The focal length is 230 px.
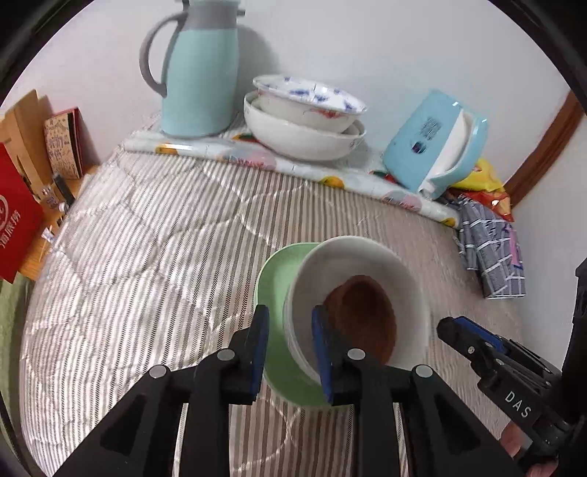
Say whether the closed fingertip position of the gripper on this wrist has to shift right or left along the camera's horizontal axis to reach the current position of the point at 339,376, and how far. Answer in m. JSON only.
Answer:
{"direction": "right", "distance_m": 0.018}

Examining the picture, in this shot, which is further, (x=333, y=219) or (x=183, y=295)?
(x=333, y=219)

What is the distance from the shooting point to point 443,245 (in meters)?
0.330

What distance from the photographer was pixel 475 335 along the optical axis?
11.3cm

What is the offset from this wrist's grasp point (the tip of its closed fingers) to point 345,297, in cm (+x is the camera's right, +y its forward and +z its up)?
(3.7, 1.5, 0.6)

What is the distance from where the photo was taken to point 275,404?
6.48 inches

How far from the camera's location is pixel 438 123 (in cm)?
26.4

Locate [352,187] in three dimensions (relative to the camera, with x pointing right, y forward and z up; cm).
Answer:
(9.2, 31.1, 9.9)

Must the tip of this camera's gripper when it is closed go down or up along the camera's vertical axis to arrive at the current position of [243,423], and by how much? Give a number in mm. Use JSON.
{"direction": "down", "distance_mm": 107}

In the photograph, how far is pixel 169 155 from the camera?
27.7 centimetres

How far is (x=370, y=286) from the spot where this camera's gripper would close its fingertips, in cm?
6.8

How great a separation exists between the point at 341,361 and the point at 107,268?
0.785 feet

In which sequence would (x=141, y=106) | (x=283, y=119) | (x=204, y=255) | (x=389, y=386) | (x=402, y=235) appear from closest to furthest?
(x=389, y=386)
(x=204, y=255)
(x=283, y=119)
(x=402, y=235)
(x=141, y=106)

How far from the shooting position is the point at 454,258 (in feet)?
1.062

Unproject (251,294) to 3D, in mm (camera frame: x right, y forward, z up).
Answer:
(-37, 212, -37)

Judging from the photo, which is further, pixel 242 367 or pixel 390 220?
pixel 390 220

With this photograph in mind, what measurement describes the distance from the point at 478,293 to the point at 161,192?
53.2 centimetres

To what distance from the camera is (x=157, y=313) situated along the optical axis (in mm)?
179

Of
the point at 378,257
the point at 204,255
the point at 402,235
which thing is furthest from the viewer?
the point at 402,235

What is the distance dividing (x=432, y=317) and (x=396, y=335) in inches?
5.11

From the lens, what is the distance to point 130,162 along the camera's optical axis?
254 mm

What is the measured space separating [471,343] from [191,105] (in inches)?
16.53

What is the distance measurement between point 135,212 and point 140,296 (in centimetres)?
10.8

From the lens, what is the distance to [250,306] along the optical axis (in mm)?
206

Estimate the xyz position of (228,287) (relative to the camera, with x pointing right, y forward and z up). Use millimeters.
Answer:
(-59, 209, -31)

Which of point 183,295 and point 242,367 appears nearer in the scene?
point 242,367

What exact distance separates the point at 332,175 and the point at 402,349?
0.241m
